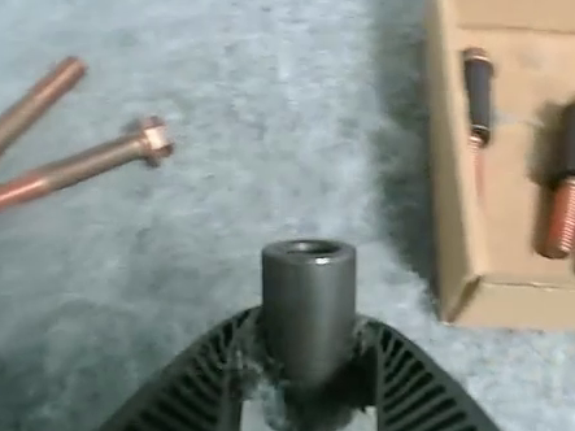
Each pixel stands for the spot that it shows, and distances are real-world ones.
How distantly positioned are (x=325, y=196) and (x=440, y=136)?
4.9 cm

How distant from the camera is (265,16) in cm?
28.0

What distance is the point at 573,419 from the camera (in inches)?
7.14

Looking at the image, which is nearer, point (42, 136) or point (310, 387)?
point (310, 387)

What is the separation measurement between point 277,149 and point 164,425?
15.7 cm

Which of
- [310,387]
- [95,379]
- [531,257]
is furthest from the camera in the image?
[531,257]

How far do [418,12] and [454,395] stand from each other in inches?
9.14

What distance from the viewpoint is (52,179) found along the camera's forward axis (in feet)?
0.727

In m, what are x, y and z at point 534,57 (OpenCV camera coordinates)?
(0.115, -0.074, 0.266)

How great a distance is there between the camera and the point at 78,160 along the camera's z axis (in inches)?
8.85

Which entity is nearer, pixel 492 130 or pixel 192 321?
pixel 192 321

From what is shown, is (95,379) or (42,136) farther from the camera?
(42,136)

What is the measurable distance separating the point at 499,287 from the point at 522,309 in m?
0.021

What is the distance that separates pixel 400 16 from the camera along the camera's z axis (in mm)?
284

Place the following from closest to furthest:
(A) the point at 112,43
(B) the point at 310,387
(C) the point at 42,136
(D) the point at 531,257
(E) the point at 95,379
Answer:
1. (B) the point at 310,387
2. (E) the point at 95,379
3. (D) the point at 531,257
4. (C) the point at 42,136
5. (A) the point at 112,43

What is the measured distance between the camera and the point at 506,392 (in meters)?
0.186

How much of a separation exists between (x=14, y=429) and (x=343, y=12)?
219 mm

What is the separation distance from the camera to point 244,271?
8.17 inches

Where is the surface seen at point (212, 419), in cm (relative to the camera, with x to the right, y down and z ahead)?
(-1.2, 3.3, 9.5)

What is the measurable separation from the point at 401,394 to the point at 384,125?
163 mm

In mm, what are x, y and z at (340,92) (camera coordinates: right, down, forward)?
(23, -54, 254)

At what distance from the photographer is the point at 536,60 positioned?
0.871 ft

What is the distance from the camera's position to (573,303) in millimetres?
174
